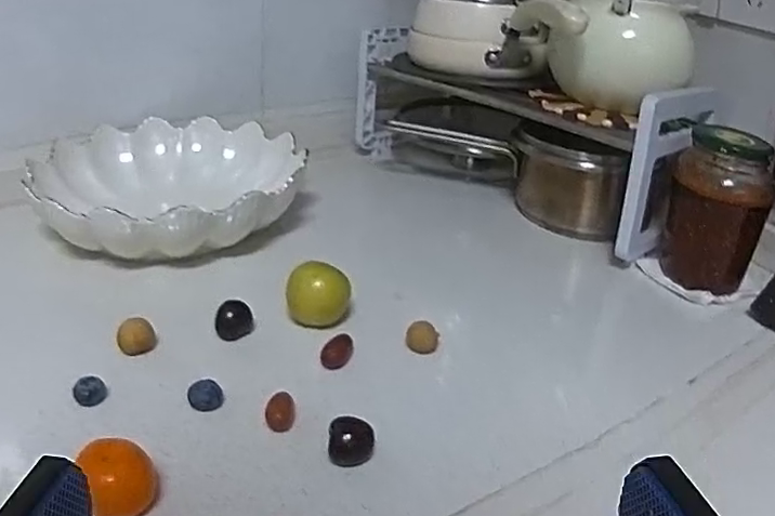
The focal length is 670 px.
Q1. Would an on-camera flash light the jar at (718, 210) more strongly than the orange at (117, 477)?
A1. No.

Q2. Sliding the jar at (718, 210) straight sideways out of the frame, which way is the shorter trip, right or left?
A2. Right.

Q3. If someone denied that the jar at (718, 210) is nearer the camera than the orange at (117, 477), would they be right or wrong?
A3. Right.

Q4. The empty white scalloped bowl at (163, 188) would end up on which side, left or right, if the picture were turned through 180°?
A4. Right.

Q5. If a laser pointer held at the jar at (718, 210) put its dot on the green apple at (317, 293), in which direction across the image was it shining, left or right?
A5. Left.

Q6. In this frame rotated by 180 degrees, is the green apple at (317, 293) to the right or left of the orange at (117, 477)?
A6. Left.

